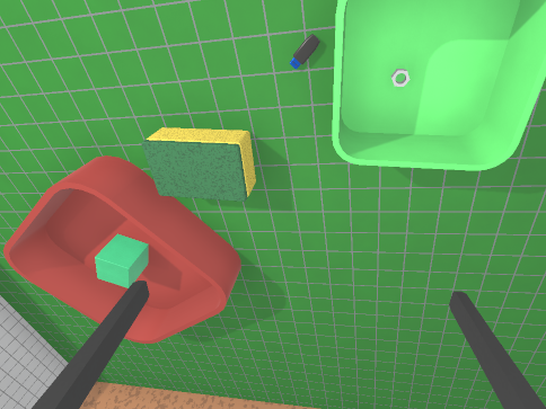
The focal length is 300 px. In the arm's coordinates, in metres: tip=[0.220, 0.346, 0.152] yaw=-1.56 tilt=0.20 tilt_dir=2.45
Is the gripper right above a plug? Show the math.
Plug: pixel (305, 51)
Spot straight below the gripper: (335, 101)
Gap right in the image ~ -0.029 m
Gap up in the image ~ 0.041 m
Image right, in the arm's axes = (cos(yaw), sin(yaw)) = (cos(-1.56), sin(-1.56)) = (0.011, -1.000)
Image up, in the arm's axes = (-sin(yaw), cos(yaw)) = (1.000, 0.011)
Move = gap right * image right + gap up * image up = -0.029 * (0.011, -1.000) + 0.041 * (1.000, 0.011) = (0.041, 0.029) m
Target = tip + move = (0.220, 0.346) + (0.041, 0.029) = (0.261, 0.375) m
Distance to move = sqrt(0.041**2 + 0.029**2) = 0.050 m
Lined up (within 0.02 m)? 0.050 >= 0.02, so no
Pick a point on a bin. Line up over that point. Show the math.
Bin: pixel (448, 59)
Spot straight below the gripper: (335, 101)
Gap right in the image ~ 0.086 m
Gap up in the image ~ 0.041 m
Image right, in the arm's axes = (cos(yaw), sin(yaw)) = (cos(-1.56), sin(-1.56)) = (0.011, -1.000)
Image up, in the arm's axes = (-sin(yaw), cos(yaw)) = (1.000, 0.011)
Move = gap right * image right + gap up * image up = 0.086 * (0.011, -1.000) + 0.041 * (1.000, 0.011) = (0.042, -0.086) m
Target = tip + move = (0.220, 0.346) + (0.042, -0.086) = (0.262, 0.260) m
Distance to move = sqrt(0.042**2 + (-0.086)**2) = 0.096 m
Already lined up (within 0.02 m)? 0.096 >= 0.02, so no
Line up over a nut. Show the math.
Nut: pixel (402, 82)
Spot straight below the gripper: (335, 101)
Gap right in the image ~ 0.054 m
Gap up in the image ~ 0.021 m
Image right, in the arm's axes = (cos(yaw), sin(yaw)) = (cos(-1.56), sin(-1.56)) = (0.011, -1.000)
Image up, in the arm's axes = (-sin(yaw), cos(yaw)) = (1.000, 0.011)
Move = gap right * image right + gap up * image up = 0.054 * (0.011, -1.000) + 0.021 * (1.000, 0.011) = (0.022, -0.054) m
Target = tip + move = (0.220, 0.346) + (0.022, -0.054) = (0.242, 0.292) m
Distance to move = sqrt(0.022**2 + (-0.054)**2) = 0.058 m
Already lined up (within 0.02 m)? 0.058 >= 0.02, so no
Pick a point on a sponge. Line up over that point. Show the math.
Sponge: pixel (201, 162)
Spot straight below the gripper: (335, 101)
Gap right in the image ~ -0.121 m
Gap up in the image ~ -0.057 m
Image right, in the arm's axes = (cos(yaw), sin(yaw)) = (cos(-1.56), sin(-1.56)) = (0.011, -1.000)
Image up, in the arm's axes = (-sin(yaw), cos(yaw)) = (1.000, 0.011)
Move = gap right * image right + gap up * image up = -0.121 * (0.011, -1.000) + (-0.057) * (1.000, 0.011) = (-0.058, 0.120) m
Target = tip + move = (0.220, 0.346) + (-0.058, 0.120) = (0.162, 0.466) m
Distance to move = sqrt((-0.058)**2 + 0.120**2) = 0.133 m
Already lined up (within 0.02 m)? 0.133 >= 0.02, so no
